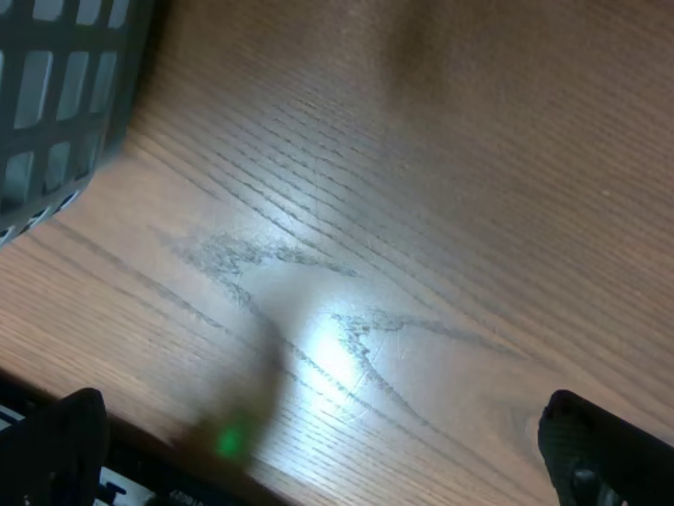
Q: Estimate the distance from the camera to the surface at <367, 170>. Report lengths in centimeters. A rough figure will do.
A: 24
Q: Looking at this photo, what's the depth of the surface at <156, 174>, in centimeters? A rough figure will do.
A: 26
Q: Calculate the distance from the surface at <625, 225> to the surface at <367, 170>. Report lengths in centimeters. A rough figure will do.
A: 13
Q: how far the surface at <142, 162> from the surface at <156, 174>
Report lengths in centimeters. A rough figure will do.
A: 1
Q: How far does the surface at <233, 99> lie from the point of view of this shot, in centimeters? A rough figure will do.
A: 24
